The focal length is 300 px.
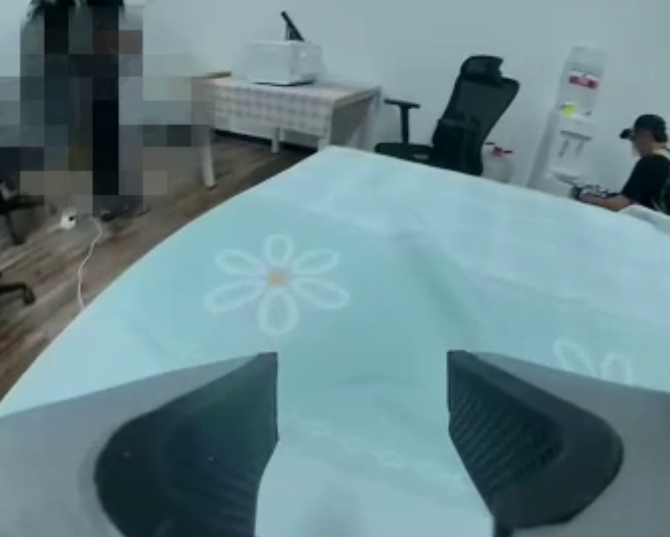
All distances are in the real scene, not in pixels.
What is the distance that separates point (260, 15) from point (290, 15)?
0.291 meters

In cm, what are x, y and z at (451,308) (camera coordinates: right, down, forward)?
(12.0, 4.5, 30.6)

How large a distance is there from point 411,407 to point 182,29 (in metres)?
3.380

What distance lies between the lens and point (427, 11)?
1.468 meters

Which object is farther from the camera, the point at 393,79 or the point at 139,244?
the point at 393,79

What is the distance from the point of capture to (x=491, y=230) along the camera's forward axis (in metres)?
0.425

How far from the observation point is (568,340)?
0.891 feet

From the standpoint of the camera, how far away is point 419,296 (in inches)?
12.50

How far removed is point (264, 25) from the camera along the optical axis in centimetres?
191.1

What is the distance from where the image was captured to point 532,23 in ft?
4.127

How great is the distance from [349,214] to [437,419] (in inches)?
11.69

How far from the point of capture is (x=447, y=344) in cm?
27.2

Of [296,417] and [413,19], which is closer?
[296,417]

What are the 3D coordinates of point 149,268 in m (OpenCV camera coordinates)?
(-0.208, 0.006, 0.320)

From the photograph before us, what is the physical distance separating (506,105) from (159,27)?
3235mm

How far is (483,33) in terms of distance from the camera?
55.90 inches

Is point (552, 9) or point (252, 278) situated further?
point (552, 9)

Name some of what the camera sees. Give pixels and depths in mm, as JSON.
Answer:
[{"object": "flat cloth", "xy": [385, 262], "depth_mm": 358}]
